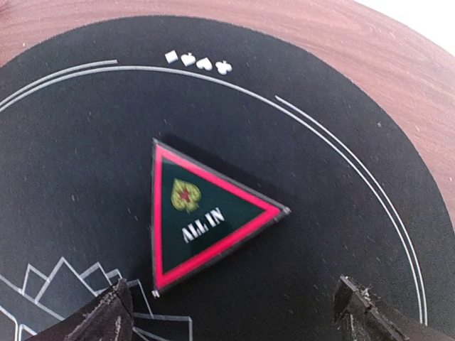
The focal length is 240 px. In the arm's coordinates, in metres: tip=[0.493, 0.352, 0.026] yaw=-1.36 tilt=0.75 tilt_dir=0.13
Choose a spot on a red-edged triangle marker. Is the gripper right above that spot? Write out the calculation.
Red-edged triangle marker: at (206, 212)
Where the gripper would land: (234, 295)
Gap right in the picture ≈ -0.011 m
Gap up in the picture ≈ 0.037 m
Picture right, in the arm's axes = (cos(yaw), sin(yaw)) = (cos(-1.36), sin(-1.36)) = (0.209, -0.978)
Picture up, in the arm's axes = (-sin(yaw), cos(yaw)) = (0.978, 0.209)
Move = gap right × picture right + gap up × picture up = -0.011 × (0.209, -0.978) + 0.037 × (0.978, 0.209) = (0.034, 0.018) m
Goal = tip + move = (0.493, 0.352) + (0.034, 0.018) = (0.527, 0.370) m
Length of the move = √(0.034² + 0.018²) = 0.038 m
Lined up (within 0.02 m)? 0.038 ≥ 0.02, so no
